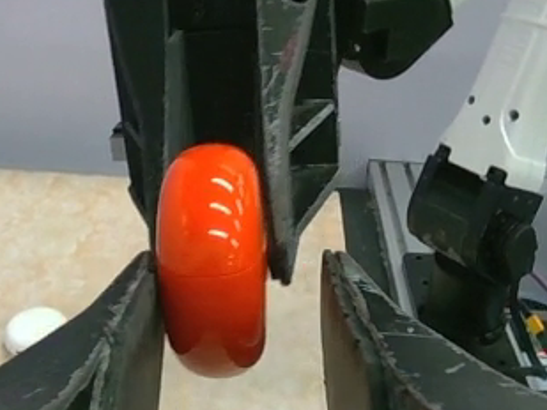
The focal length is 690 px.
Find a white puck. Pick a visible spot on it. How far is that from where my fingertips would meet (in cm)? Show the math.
Where the fingertips would meet: at (245, 268), depth ≈ 14.9 cm
White puck: at (32, 324), depth ≈ 53.1 cm
Ahead = object depth − fingertip depth = 53.1 − 14.9 = 38.2 cm
Right of the fingertips ≈ -16.1 cm
Down from the fingertips ≈ 9.2 cm
Total distance = √(ahead² + right² + down²) = √(38.2² + (-16.1)² + 9.2²) = 42.5 cm
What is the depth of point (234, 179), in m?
0.134
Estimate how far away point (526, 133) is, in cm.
47.1
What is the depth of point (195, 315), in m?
0.127
